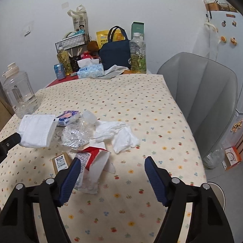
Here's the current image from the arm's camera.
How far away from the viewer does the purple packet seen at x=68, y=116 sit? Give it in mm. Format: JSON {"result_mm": 264}
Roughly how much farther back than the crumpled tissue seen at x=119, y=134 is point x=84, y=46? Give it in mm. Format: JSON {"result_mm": 522}
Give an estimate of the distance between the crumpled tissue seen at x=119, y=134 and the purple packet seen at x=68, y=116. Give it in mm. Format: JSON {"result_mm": 141}
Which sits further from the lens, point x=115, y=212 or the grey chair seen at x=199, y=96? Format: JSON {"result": "grey chair seen at x=199, y=96"}
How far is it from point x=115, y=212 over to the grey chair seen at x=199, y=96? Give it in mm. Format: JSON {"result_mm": 602}
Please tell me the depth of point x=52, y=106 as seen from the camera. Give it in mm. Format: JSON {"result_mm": 378}
